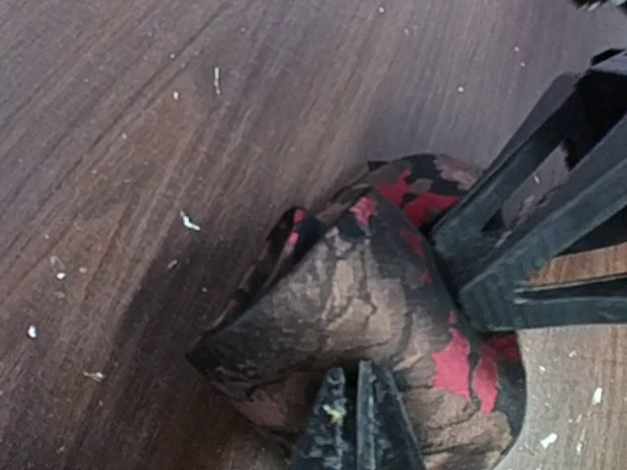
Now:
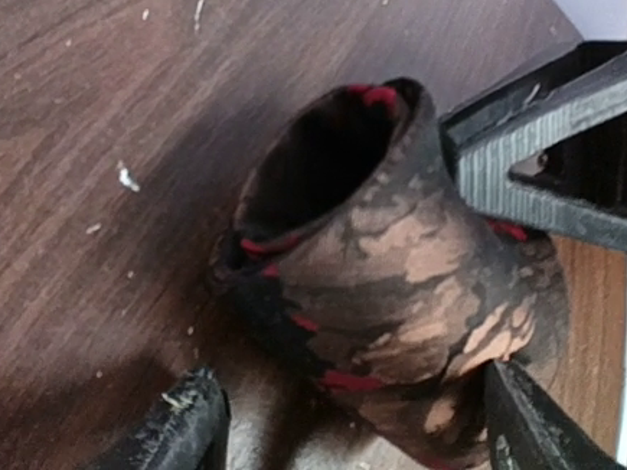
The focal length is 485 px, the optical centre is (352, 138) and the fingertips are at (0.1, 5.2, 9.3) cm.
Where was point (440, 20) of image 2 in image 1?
[440, 8]
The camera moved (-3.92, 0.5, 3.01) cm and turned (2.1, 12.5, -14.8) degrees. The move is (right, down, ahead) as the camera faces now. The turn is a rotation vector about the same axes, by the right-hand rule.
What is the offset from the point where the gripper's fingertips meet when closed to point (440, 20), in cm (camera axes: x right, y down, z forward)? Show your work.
Match in image 1: (440, 8)
Lens distortion: small
Without the rotation = (440, 8) rotated by (-2.1, -12.5, 14.8) degrees = (361, 42)
Shift in x = 361 - 440 = -79 px
Pixels from centre = 361 - 352 = 9 px
Depth = (focal length * move right - pixels from centre * move ahead) / shift = (485 * (-3.92) - 9 * 3.01) / (-79) = (-1901.2 - 27.09) / (-79) = -1928.29 / (-79) = 24.4 cm
Right of the camera ~ 4.5 cm
Down from the camera ~ -6.1 cm
From the fingertips = (right, down, depth) - fingertips = (4.5, -6.1, 24.4) - (0.1, 5.2, 9.3) = (4.4, -11.3, 15.1) cm
Between the fingers? no
